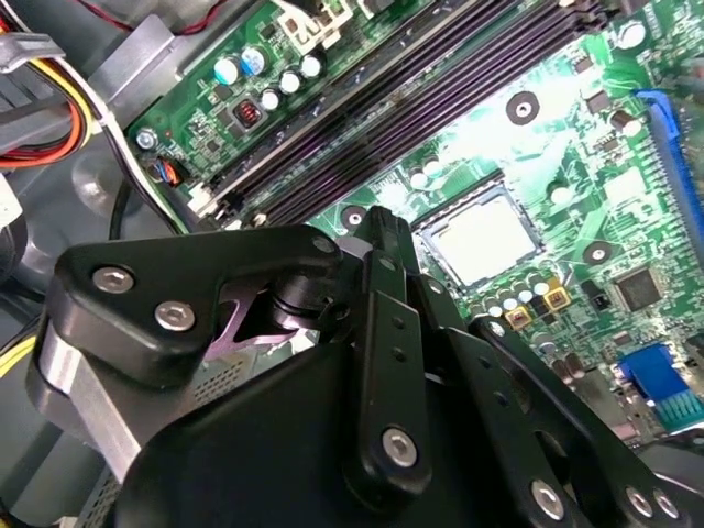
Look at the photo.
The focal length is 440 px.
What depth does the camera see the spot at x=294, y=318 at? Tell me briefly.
Approximately 0.110 metres.
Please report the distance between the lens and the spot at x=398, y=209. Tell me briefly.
0.178 metres or so.
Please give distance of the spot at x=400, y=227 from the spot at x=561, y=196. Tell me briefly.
0.068 metres or so.
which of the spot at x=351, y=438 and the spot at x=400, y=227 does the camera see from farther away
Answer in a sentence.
I think the spot at x=400, y=227.
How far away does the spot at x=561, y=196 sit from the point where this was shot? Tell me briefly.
Close to 0.169 metres.
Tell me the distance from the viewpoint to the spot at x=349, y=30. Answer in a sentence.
It's about 0.143 metres away.
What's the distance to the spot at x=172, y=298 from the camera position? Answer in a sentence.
I'd estimate 0.074 metres.
